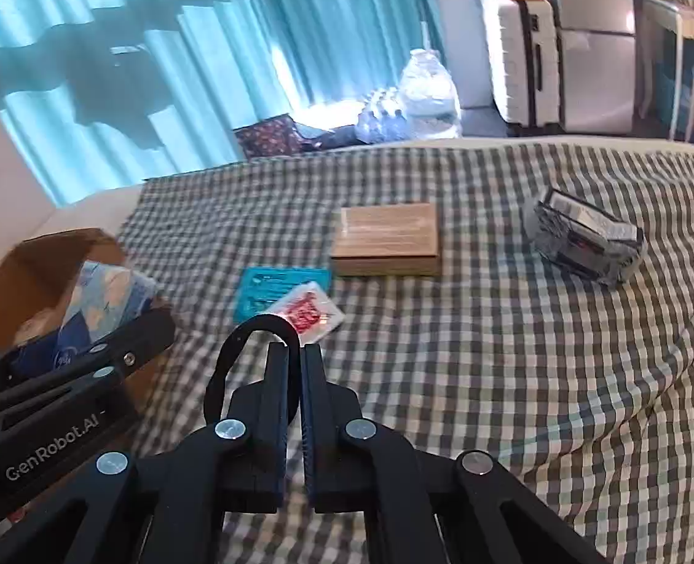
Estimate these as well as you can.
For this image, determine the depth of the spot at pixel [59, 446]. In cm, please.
Roughly 7.4 centimetres.
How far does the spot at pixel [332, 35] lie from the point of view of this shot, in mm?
That's 1765 millimetres.
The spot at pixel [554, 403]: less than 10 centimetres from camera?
nope
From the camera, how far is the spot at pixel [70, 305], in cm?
It's roughly 14.4 centimetres from the lens.
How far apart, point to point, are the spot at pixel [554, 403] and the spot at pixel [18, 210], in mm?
Estimated: 981 millimetres.
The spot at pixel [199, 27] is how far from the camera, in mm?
About 1261 millimetres from the camera.
